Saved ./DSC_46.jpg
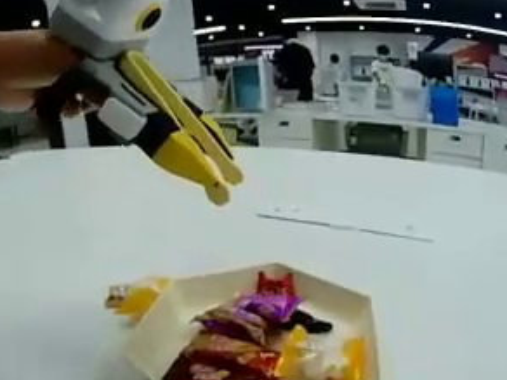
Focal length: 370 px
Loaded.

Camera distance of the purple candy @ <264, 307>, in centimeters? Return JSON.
{"estimate_cm": 31.3}
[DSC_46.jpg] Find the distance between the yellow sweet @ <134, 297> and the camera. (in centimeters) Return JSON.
{"estimate_cm": 33.9}
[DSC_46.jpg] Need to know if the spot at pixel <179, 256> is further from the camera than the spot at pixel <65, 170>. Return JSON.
{"estimate": false}
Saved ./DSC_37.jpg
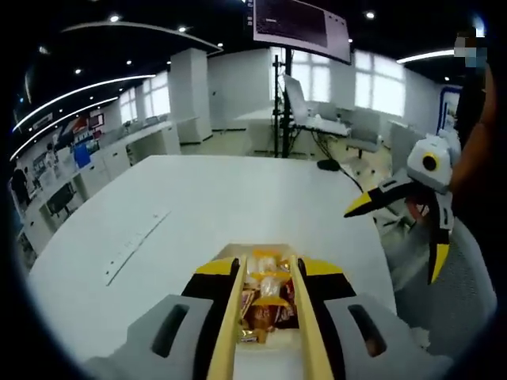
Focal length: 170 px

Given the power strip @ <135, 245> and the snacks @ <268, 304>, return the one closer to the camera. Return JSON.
{"estimate": "snacks"}
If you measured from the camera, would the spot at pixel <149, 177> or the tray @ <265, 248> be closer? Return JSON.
{"estimate": "tray @ <265, 248>"}
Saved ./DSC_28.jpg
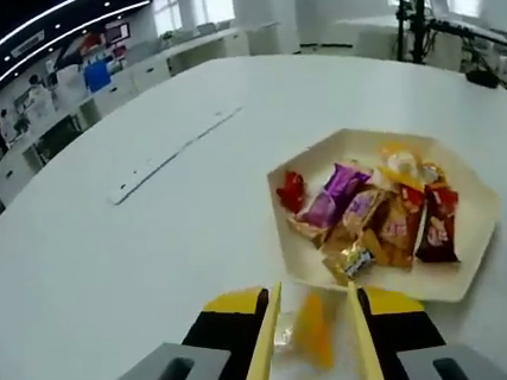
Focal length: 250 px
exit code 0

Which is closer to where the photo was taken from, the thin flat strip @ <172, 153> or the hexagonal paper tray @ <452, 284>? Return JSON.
{"estimate": "hexagonal paper tray"}
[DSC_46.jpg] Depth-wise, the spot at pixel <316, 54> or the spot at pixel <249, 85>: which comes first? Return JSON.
{"estimate": "spot at pixel <249, 85>"}
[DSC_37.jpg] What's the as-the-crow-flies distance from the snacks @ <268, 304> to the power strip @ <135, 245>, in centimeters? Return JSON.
{"estimate_cm": 35.4}
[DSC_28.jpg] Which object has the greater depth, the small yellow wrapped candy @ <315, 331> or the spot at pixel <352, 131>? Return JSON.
{"estimate": "spot at pixel <352, 131>"}
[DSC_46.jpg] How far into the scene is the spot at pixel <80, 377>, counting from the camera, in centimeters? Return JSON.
{"estimate_cm": 25.2}
